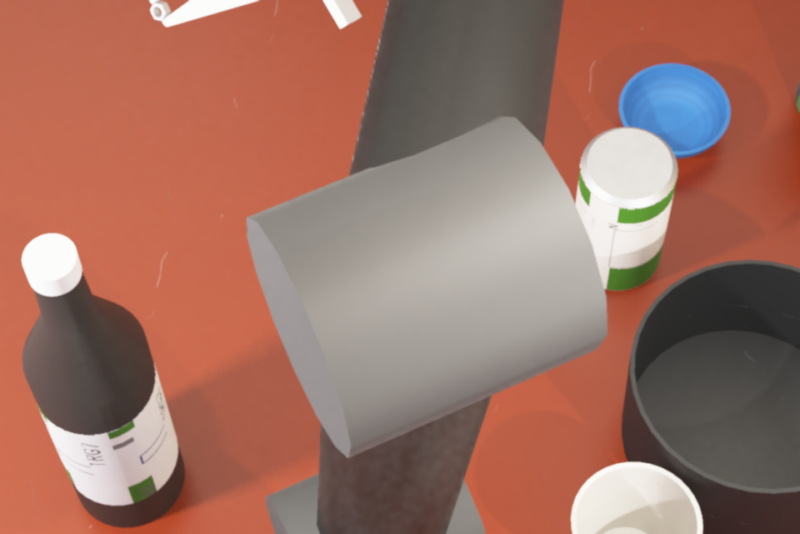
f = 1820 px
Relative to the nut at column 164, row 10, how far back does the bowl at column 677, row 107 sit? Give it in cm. Around 38.1 cm deeper.
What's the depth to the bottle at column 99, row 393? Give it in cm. 107.7 cm.
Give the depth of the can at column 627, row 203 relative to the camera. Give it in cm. It's roughly 122.4 cm from the lens.
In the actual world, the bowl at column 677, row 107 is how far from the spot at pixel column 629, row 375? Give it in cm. Looks like 29.3 cm.
